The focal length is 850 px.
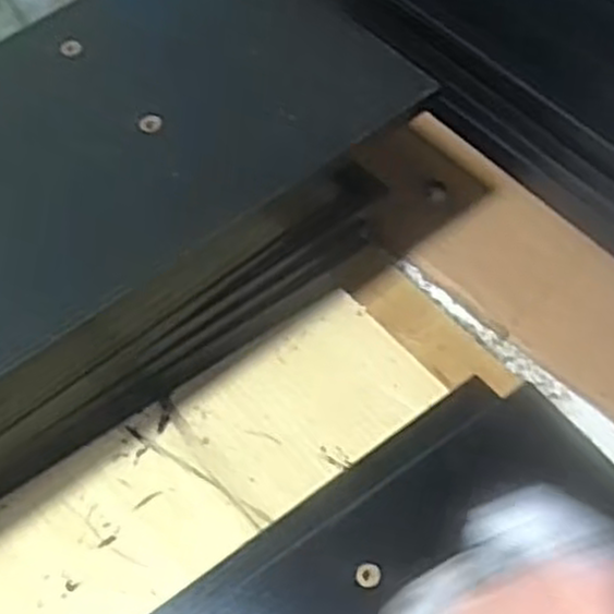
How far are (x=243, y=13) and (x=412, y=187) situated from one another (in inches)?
7.29

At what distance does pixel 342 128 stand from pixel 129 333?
0.17 metres

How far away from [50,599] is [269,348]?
0.688 ft

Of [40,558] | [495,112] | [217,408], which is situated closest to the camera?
[40,558]

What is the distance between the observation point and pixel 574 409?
0.54 metres

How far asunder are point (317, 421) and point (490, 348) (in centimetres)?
13.3

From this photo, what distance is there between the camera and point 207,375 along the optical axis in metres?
0.56

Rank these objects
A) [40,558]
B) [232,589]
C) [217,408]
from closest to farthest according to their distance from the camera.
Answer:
[232,589] < [40,558] < [217,408]

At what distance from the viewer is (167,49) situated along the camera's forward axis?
55.7 centimetres

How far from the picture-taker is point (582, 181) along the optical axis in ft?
1.98

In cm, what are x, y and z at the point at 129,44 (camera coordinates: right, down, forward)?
(-10.9, -15.7, 56.3)

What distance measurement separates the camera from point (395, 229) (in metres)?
0.67

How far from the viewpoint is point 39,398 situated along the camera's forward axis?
48.0cm

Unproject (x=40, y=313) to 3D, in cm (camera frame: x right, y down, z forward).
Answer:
(-14.2, 0.6, 46.2)

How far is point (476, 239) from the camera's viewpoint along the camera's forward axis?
2.022ft

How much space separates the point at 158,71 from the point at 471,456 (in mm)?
300

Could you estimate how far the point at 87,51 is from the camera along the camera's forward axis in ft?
1.85

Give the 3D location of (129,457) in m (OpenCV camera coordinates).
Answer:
(-0.111, 0.095, 0.525)

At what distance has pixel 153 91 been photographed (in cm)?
54.3

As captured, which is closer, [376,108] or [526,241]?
[376,108]

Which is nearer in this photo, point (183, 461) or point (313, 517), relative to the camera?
point (313, 517)

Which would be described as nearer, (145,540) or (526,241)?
(145,540)

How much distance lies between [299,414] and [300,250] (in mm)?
104
